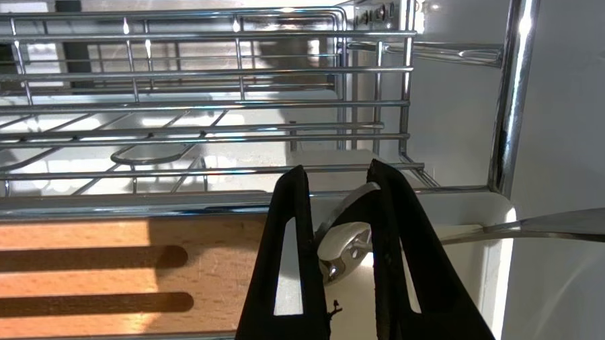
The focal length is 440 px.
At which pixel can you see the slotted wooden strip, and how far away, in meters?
(44, 275), 0.150 meters

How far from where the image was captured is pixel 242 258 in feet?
0.49

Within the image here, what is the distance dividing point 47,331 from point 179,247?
6.1 cm

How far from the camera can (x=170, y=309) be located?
6.03 inches

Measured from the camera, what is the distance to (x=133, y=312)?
0.15 m

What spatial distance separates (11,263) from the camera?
0.489ft

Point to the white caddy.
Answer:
(495, 268)

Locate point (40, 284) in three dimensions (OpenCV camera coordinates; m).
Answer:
(-0.092, 0.040, 0.151)

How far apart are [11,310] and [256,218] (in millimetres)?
95

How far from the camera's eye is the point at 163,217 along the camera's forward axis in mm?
146

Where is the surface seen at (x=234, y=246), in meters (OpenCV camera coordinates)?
(-0.023, 0.026, 0.148)

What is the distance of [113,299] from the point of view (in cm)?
15.2

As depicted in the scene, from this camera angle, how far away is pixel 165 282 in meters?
0.15

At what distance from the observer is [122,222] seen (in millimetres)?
146

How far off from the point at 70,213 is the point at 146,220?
2.6 centimetres
